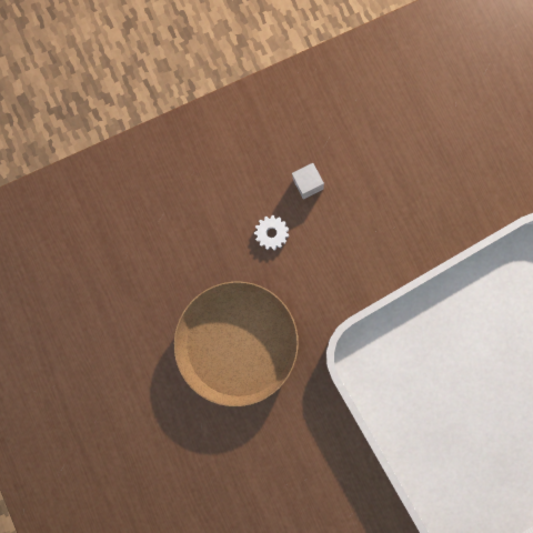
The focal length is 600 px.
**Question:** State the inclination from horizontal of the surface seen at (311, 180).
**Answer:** about 1 degree

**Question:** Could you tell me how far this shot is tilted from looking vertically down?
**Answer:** about 9 degrees

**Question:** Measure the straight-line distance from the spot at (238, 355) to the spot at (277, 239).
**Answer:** about 0.119 m

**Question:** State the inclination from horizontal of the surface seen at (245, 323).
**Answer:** about 0 degrees

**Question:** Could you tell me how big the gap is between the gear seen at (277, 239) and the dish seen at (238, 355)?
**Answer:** about 0.039 m

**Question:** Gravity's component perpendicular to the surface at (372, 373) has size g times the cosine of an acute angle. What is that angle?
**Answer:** about 0 degrees

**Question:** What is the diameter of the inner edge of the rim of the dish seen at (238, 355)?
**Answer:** about 0.113 m

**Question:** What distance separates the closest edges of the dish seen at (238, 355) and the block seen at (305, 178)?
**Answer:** about 0.097 m

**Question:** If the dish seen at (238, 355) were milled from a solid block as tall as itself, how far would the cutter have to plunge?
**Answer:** about 0.023 m

